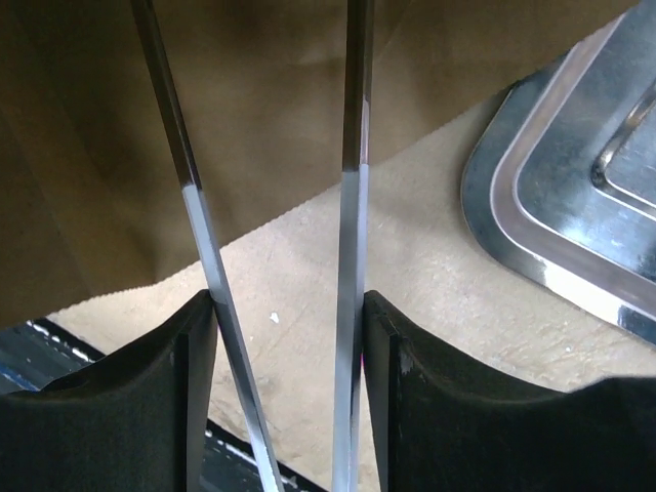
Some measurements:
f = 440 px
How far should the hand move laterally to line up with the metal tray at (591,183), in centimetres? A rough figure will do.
11 right
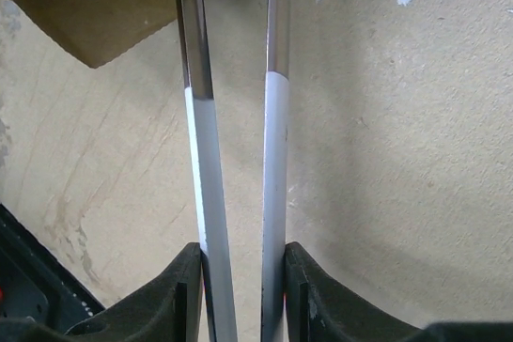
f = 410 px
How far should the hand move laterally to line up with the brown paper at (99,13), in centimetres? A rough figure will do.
5 left
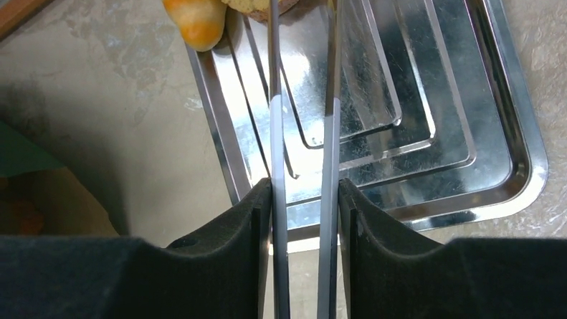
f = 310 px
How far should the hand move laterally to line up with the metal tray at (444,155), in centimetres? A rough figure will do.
11 right
